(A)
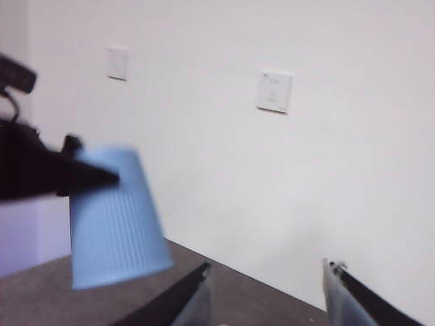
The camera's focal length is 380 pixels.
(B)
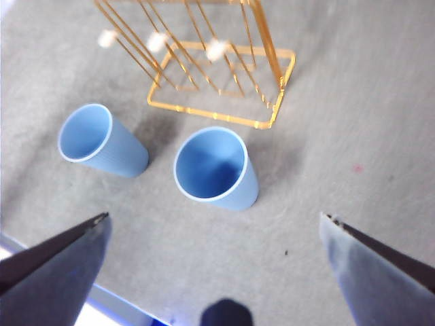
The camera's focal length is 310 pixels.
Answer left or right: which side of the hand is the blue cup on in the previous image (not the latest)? left
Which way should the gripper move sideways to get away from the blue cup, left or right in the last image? right
